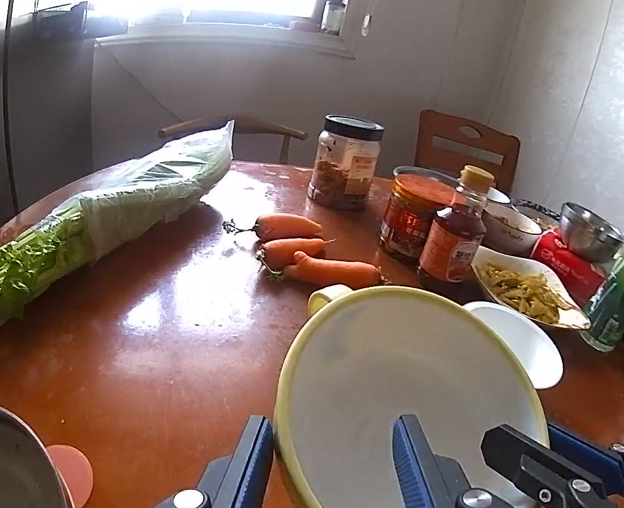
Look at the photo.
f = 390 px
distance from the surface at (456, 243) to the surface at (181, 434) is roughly 33.8 cm
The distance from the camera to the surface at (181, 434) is 23.1 cm.
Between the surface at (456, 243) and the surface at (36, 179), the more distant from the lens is the surface at (36, 179).
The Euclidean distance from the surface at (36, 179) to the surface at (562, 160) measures 158.6 cm.
